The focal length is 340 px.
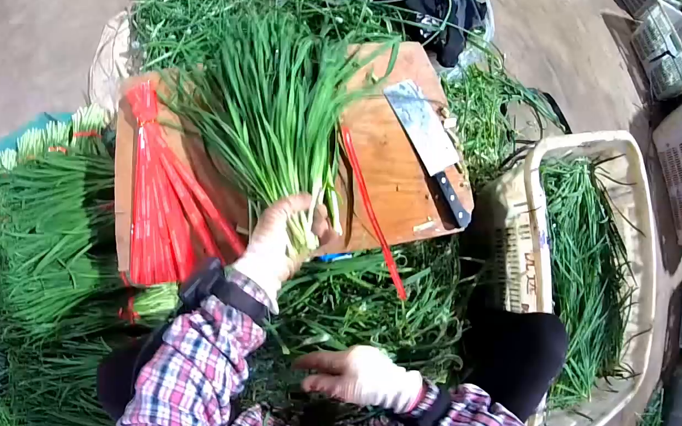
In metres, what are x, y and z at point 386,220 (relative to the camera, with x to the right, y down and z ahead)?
(0.074, 0.012, 0.545)

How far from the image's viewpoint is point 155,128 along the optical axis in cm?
48.0

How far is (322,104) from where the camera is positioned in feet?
1.526

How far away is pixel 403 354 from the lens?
0.517 metres

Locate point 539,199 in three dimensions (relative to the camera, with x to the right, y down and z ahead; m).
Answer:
(0.341, -0.013, 0.503)

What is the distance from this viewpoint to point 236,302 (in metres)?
0.351

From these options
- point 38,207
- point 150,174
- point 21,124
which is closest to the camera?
point 150,174

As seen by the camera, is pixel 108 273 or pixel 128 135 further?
pixel 108 273

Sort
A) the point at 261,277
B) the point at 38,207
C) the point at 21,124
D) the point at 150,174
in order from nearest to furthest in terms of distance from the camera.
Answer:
the point at 261,277, the point at 150,174, the point at 38,207, the point at 21,124

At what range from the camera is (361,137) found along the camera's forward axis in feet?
1.786

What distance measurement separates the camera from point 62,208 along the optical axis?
0.549 metres

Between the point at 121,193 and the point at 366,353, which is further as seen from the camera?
the point at 121,193

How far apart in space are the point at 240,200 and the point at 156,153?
15.7 cm

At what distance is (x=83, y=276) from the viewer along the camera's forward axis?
1.739ft

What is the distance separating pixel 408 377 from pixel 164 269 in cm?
37.1

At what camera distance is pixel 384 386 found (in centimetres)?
35.2

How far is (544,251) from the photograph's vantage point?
49.4 centimetres

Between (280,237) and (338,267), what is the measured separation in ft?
0.864

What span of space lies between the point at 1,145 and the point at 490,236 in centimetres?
141.3

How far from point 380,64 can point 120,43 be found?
2.635 ft

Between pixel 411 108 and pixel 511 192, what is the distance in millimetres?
258

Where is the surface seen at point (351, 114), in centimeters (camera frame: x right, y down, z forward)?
(2.1, -16.2, 54.7)
